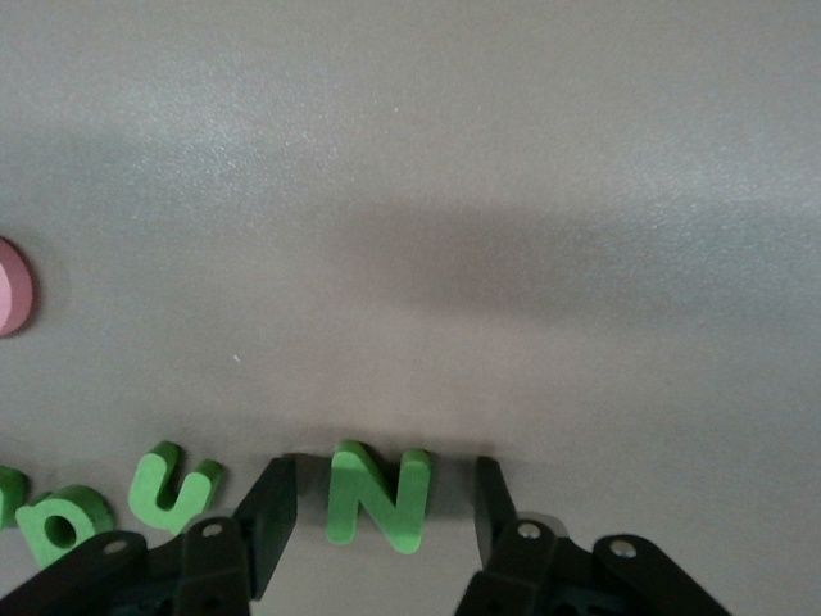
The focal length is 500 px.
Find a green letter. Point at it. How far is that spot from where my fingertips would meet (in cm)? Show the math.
Where the fingertips would meet: pixel (383, 501), depth ≈ 16.4 cm
Green letter: pixel (357, 481), depth ≈ 14.9 cm
Forward = object depth - fingertip depth = 14.9 - 16.4 = -1.5 cm
Right of the fingertips ≈ -0.7 cm
Down from the fingertips ≈ -1.2 cm
Total distance = sqrt(forward^2 + right^2 + down^2) = sqrt((-1.5)^2 + (-0.7)^2 + (-1.2)^2) = 2.0 cm
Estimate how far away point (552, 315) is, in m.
0.143
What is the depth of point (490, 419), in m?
0.150
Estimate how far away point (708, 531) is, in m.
0.155
